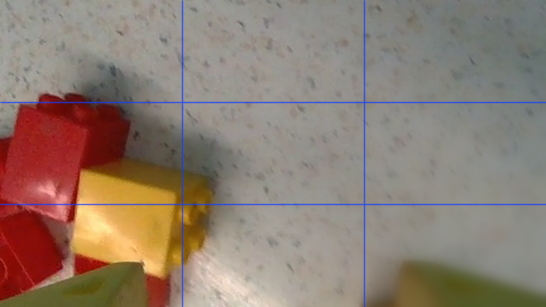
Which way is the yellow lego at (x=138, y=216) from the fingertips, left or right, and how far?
0.046 m left, roughly.
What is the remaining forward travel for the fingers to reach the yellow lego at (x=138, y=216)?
Close to 0.071 m.
